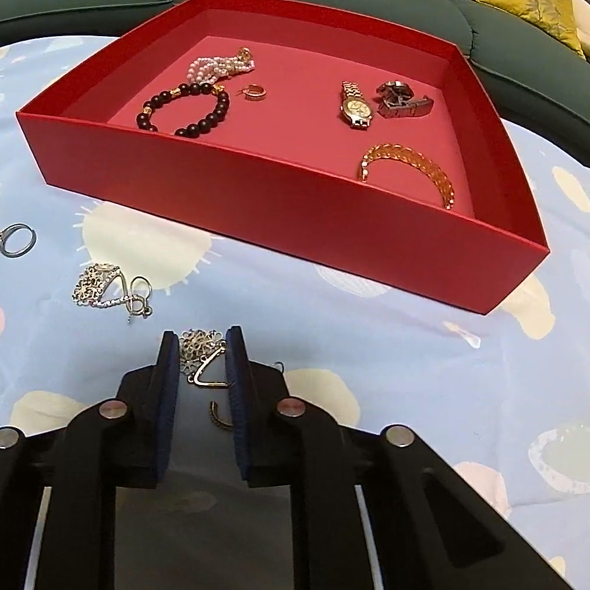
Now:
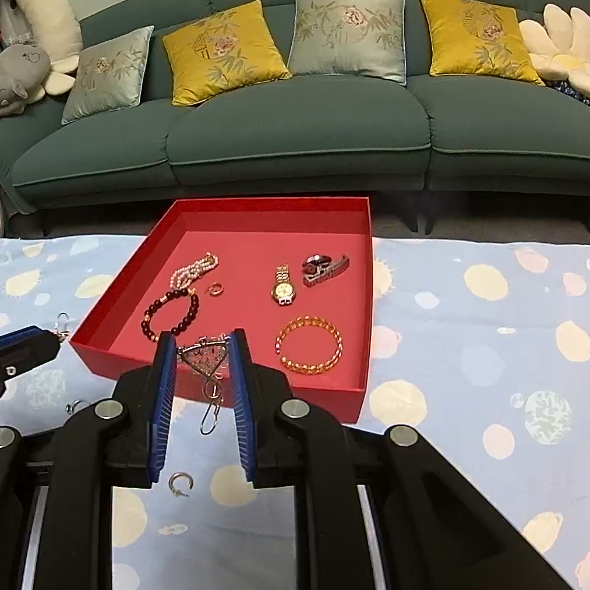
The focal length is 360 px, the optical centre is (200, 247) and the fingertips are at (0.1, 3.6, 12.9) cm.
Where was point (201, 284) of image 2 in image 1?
[233, 84]
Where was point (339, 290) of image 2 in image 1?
[427, 132]
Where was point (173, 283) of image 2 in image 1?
[192, 74]
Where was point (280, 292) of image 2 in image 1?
[353, 110]
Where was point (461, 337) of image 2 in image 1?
[565, 235]
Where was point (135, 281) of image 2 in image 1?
[132, 65]
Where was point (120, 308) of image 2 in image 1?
[106, 92]
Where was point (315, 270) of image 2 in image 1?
[396, 99]
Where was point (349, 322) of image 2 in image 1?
[449, 171]
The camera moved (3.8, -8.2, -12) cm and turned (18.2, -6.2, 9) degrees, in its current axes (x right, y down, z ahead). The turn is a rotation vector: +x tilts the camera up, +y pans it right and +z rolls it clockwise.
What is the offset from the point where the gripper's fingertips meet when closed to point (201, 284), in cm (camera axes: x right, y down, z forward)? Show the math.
Same point in image 1: (233, 84)
Lens distortion: too large to triangulate
Estimated depth ~ 38.7 cm
Right of the camera = (x - centre x) * depth / focal length = (201 - 200) * 38.7 / 360 = 0.1 cm
Down from the camera = (y - centre y) * depth / focal length = (284 - 247) * 38.7 / 360 = 4.0 cm
Offset = (right, down, depth) - fingertips = (0.1, 4.0, 38.7) - (0.1, 3.6, 12.9) = (0.0, 0.4, 25.8) cm
Between the fingers? no
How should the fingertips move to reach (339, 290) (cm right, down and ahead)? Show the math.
Same point in image 1: (427, 132)
Lens distortion: too large to triangulate
Estimated depth ~ 32.8 cm
Right of the camera ~ 13.4 cm
Down from the camera ~ 4.2 cm
Offset = (right, down, depth) - fingertips = (13.4, 4.2, 32.8) - (0.1, 3.6, 12.9) = (13.3, 0.6, 19.9) cm
Between the fingers? no
